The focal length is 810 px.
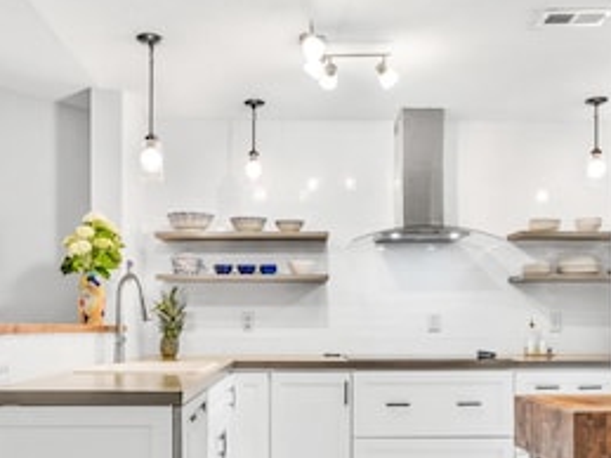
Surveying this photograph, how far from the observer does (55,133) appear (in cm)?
539

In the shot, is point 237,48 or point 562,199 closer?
point 237,48

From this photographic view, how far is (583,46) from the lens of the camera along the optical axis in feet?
13.4

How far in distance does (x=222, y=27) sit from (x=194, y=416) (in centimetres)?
187

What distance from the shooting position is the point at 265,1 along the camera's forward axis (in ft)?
11.7

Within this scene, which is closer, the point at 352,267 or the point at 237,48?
the point at 237,48

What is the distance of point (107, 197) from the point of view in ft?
16.2

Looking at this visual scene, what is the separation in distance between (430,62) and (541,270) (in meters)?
1.60

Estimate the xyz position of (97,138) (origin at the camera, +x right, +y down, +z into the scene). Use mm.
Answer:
(-1257, -535, 4985)

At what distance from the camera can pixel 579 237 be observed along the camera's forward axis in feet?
16.5

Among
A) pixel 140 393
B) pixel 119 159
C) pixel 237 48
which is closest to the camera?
pixel 140 393

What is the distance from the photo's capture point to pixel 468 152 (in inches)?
211

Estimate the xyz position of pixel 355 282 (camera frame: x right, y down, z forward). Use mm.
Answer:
(320, 354, 5259)

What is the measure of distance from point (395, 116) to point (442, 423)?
6.59 ft

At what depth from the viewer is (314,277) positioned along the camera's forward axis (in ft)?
16.5

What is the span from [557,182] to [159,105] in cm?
260

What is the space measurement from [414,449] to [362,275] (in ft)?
4.18

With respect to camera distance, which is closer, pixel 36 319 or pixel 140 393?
pixel 140 393

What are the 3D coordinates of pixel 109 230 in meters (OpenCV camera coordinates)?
(-1.04, 0.02, 4.30)

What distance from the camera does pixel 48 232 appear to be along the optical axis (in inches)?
209

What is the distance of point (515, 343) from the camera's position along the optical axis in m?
5.18

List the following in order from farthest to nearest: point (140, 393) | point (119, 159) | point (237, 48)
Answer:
point (119, 159) > point (237, 48) > point (140, 393)

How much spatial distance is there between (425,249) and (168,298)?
66.1 inches
